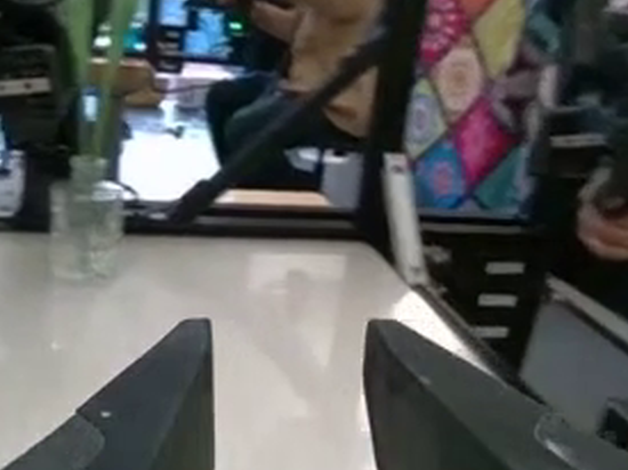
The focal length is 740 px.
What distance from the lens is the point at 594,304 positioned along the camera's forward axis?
9.626 feet

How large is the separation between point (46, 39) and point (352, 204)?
412 mm

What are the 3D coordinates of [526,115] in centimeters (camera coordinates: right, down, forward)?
(83.4, -48.0, 307.5)

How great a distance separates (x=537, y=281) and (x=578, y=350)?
6.089ft

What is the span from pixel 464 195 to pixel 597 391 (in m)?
1.28

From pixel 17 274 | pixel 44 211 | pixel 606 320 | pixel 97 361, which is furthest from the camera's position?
pixel 606 320

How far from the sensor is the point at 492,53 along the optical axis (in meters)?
3.19

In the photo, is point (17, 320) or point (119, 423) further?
point (17, 320)

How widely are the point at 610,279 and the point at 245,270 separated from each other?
2.42 metres

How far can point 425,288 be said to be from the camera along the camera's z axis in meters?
0.76

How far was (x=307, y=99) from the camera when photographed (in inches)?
30.59

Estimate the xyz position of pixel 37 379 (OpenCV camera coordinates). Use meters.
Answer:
(-0.191, 0.100, 0.492)

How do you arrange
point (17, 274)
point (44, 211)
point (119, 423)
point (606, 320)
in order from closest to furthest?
point (119, 423), point (17, 274), point (44, 211), point (606, 320)

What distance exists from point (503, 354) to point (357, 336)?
38.1 cm

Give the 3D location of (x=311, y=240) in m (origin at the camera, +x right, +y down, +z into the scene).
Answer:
(-0.006, 0.006, 0.838)

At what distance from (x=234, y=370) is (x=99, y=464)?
0.49 m

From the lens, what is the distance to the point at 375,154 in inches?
32.41

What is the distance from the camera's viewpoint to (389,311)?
68.9 cm

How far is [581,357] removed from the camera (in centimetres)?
260.7

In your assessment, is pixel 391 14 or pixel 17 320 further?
pixel 391 14

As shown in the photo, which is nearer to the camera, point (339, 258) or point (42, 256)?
point (42, 256)

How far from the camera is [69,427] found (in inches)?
2.74

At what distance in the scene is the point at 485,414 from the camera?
77mm
